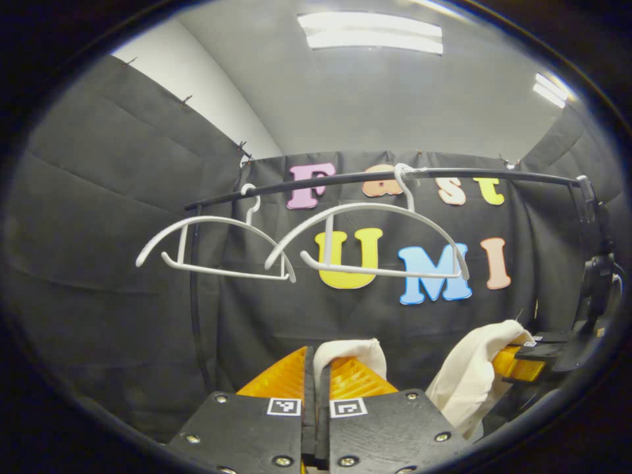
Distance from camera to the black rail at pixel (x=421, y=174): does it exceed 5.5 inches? yes
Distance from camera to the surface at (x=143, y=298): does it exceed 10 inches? yes
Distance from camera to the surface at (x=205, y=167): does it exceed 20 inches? yes
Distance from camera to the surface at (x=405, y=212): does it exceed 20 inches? no
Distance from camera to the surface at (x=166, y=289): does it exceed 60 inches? no
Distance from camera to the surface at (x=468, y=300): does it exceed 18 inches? yes
